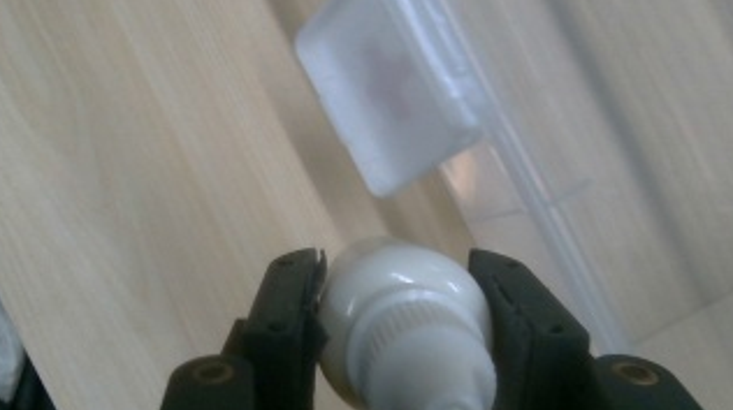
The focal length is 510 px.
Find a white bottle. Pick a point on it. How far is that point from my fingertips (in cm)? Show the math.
Where the fingertips would meet: pixel (384, 293), depth: about 11.2 cm
White bottle: pixel (409, 369), depth: about 7.1 cm
Forward = object depth - fingertip depth = 7.1 - 11.2 = -4.1 cm
Right of the fingertips: about 0.0 cm
Down from the fingertips: about 0.8 cm
Distance = sqrt(forward^2 + right^2 + down^2) = sqrt((-4.1)^2 + 0.0^2 + 0.8^2) = 4.2 cm
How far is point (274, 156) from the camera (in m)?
0.24
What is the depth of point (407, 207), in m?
0.24
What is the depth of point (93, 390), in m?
0.24
